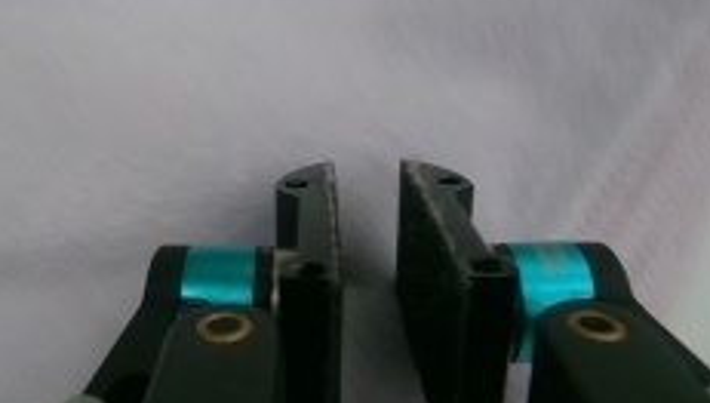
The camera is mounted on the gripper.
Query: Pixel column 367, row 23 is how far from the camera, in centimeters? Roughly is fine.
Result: Maybe 18 cm.
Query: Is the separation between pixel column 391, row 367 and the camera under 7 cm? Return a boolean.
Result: false
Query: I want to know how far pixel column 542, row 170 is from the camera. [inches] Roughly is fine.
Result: Roughly 6 in.
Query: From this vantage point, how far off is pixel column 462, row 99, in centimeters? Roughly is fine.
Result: I'd estimate 17 cm.
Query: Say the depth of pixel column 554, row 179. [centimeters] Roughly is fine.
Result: Around 16 cm.
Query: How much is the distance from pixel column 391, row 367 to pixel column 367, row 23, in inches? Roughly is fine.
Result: I get 4 in.
